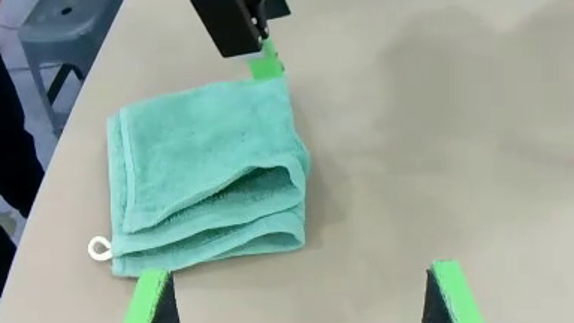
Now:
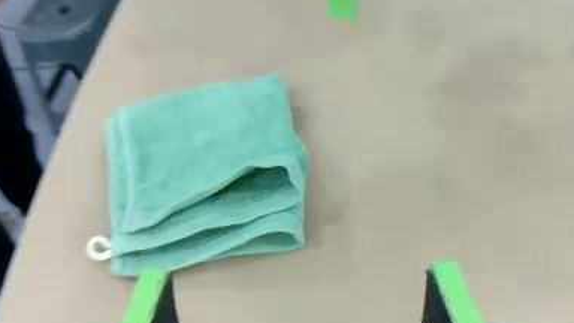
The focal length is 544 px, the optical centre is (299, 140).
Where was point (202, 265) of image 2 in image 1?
[203, 265]
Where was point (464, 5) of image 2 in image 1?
[464, 5]
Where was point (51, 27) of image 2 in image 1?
[53, 27]
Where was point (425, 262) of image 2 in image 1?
[426, 261]
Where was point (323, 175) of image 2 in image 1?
[324, 175]
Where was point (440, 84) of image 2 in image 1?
[440, 84]
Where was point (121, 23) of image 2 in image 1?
[122, 23]
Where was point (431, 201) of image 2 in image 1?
[431, 201]
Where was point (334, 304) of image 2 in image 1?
[334, 303]
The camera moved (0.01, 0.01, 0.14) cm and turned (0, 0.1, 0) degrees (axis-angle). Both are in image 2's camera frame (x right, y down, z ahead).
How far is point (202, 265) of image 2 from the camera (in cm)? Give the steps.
In image 1: (203, 265)
Lens distortion: small
Without the rotation = (203, 265) rotated by (0, -0.1, 0) degrees = (202, 265)
Disparity in x = 202 - 202 = 0 px, too small to triangulate
Estimated depth ≈ 42.8 cm
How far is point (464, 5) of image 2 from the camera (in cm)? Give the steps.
In image 1: (464, 5)
Lens distortion: too large to triangulate
Estimated depth ≈ 60.5 cm
